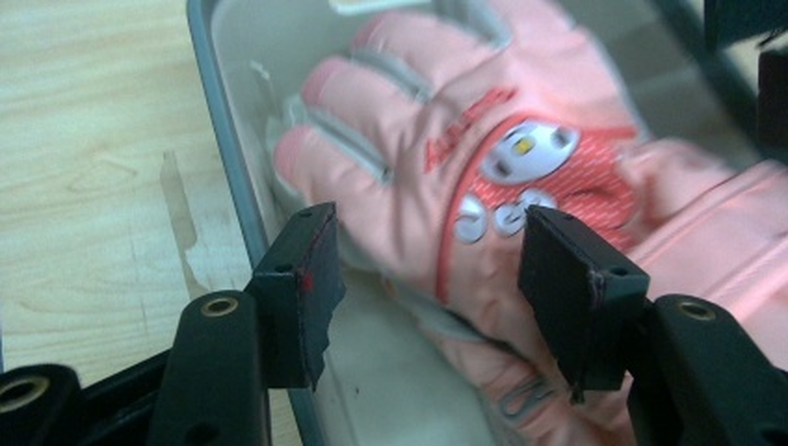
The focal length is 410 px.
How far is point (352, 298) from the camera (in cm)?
19.4
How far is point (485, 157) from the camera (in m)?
0.111
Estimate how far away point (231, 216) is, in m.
0.202
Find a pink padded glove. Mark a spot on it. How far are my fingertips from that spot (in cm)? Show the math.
Where the fingertips would meet: pixel (428, 250), depth ~ 11.4 cm
Pink padded glove: pixel (471, 125), depth ~ 11.3 cm
Forward = object depth - fingertip depth = 11.3 - 11.4 = -0.1 cm
Right of the fingertips ~ 1.2 cm
Down from the fingertips ~ -3.5 cm
Distance = sqrt(forward**2 + right**2 + down**2) = sqrt((-0.1)**2 + 1.2**2 + (-3.5)**2) = 3.7 cm
